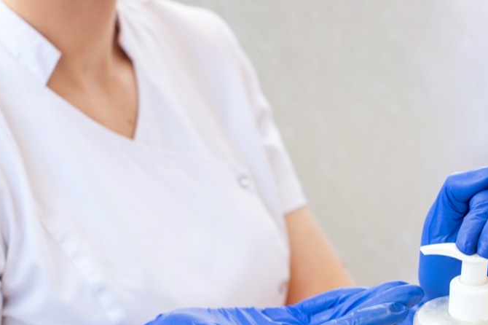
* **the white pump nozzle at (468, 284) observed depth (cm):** 72.1
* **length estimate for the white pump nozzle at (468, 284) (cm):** 5.1
